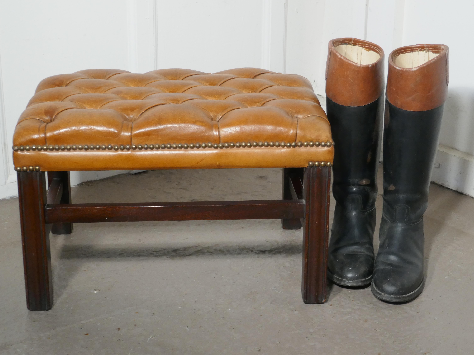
Is it more than 2 ft from the camera to the black riding boot at pixel (409,166)? Answer yes or no. -> yes
how far away is the wooden stretcher rail at pixel (176,212) from the black riding boot at pixel (409,166)
(in feet) -> approximately 1.4 ft
Estimate the real-world distance between the reeded wooden leg at pixel (34,240) and the brass stud nail trim at pixel (170,145). (in feet) -> approximately 0.9 ft
Estimate depth: the reeded wooden leg at pixel (34,240). (in feet) -> approximately 4.6 ft
Please compute the straight-line distance between the leather stool at pixel (171,143) and pixel (25,318). (in feet) -> approximately 1.3 ft
Determine whether the brass stud nail trim at pixel (170,145) is positioned at a distance of less than 3 ft from the camera. Answer yes or no. -> no
What is the true 3D distance from pixel (80,263) to pixel (124,153), in feet? -> approximately 1.1 ft
distance camera the leather stool at pixel (171,143)
(in feet) -> approximately 4.5 ft
